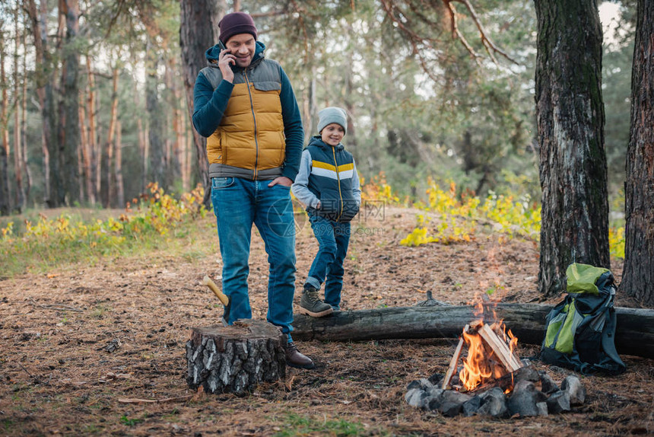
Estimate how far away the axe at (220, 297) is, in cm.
347.3
